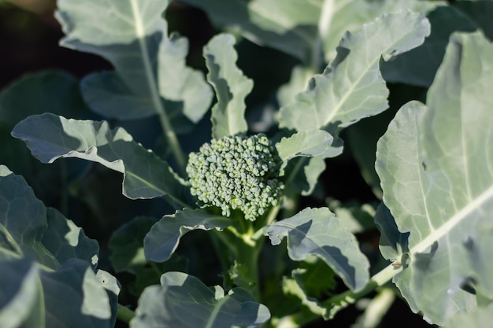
Question: How long would a straight line from the sunlit leaf @ (103, 152) to the young broccoli crown @ (236, 175) be in inches? Answer in a sentence.
Answer: From the sunlit leaf @ (103, 152) to the young broccoli crown @ (236, 175) it is 4.1 inches.

Question: need distance the large broccoli leaf @ (444, 183) to the spot at pixel (70, 249)
Use inches. Answer in a sentence.
Answer: The direct distance between the large broccoli leaf @ (444, 183) and the spot at pixel (70, 249) works out to 11.4 inches.

Question: Is it more than 40 inches from the camera to the large broccoli leaf @ (444, 183)? (yes/no)
Answer: no

Question: How far back from the lens is the sunlit leaf @ (103, 152) in inches? Answer in a sentence.
Answer: The distance from the camera to the sunlit leaf @ (103, 152) comes out to 24.9 inches.

Question: What is the distance between the camera and the spot at pixel (70, 249) in inches? Answer in a sentence.
Answer: The distance from the camera to the spot at pixel (70, 249) comes out to 25.2 inches.

